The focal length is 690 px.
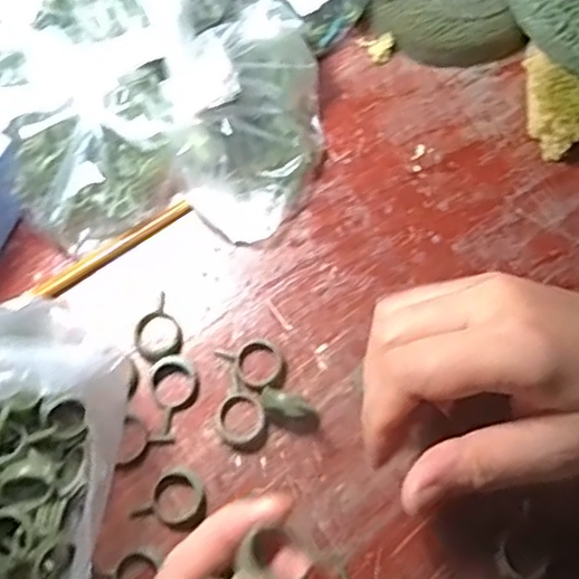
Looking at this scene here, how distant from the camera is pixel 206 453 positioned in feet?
1.139

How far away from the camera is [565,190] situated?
15.32 inches

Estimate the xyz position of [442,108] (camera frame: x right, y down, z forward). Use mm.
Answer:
(90, -106, 397)

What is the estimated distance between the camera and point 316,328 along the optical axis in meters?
0.363

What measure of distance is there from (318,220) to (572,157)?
0.151m

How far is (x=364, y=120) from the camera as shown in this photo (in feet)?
1.288

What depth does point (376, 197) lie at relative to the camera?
0.381 meters

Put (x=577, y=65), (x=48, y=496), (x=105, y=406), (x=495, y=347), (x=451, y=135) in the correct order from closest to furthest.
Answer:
1. (x=495, y=347)
2. (x=105, y=406)
3. (x=48, y=496)
4. (x=577, y=65)
5. (x=451, y=135)

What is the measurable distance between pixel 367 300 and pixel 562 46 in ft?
0.556

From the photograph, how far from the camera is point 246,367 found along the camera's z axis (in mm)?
358

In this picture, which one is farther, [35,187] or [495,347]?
[35,187]

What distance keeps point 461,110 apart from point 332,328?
15.0 centimetres

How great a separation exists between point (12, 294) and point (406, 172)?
0.221 m

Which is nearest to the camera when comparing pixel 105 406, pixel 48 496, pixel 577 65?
pixel 105 406

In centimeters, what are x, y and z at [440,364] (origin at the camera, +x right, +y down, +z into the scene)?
(5.5, 2.6, 25.8)

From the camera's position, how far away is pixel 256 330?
362 millimetres

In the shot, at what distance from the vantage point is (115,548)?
1.100 feet

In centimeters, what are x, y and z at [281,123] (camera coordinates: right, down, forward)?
(-0.4, -8.9, 36.1)

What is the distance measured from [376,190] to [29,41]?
201 millimetres

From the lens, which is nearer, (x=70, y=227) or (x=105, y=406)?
(x=105, y=406)

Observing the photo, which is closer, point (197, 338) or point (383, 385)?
point (383, 385)

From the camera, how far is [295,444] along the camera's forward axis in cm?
35.1

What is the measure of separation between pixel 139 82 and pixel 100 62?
0.025 meters
